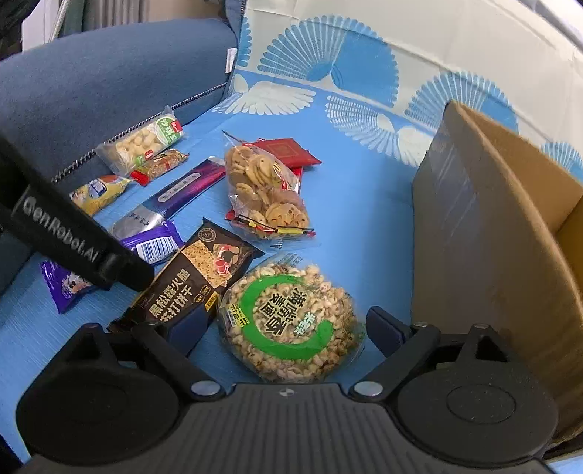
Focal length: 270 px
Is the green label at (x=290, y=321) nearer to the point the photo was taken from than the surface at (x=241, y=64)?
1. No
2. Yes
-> 2.
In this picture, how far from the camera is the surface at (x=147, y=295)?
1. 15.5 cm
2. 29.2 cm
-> 1.
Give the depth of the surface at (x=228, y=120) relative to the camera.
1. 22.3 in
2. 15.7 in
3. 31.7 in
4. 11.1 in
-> 2.
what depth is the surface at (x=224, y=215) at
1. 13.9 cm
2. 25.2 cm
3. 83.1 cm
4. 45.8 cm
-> 2.
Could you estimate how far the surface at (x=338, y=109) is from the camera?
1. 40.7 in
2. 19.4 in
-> 2.
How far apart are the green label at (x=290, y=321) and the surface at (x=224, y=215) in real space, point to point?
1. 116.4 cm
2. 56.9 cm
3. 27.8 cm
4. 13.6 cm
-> 4.
